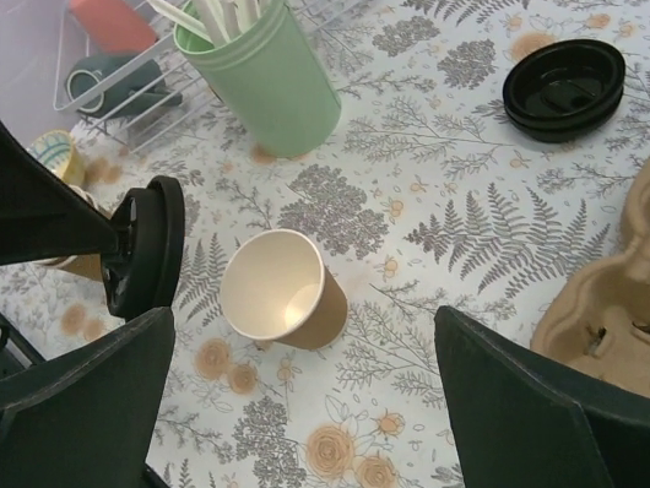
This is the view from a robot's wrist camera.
Now determine: point (107, 173) or point (123, 462), which is farther from the camera?
point (107, 173)
Guess how far point (358, 86) is from the lens. Report lengths in centimeters. A rough figure will do.
54 centimeters
How far away does point (330, 426) sit from the point where this was shot? Report lengths in centimeters. A rough figure will do.
39 centimeters
What depth would a depth sensor at the camera report for point (226, 96)? Report lengths in centimeters. A rough figure will do.
46 centimeters
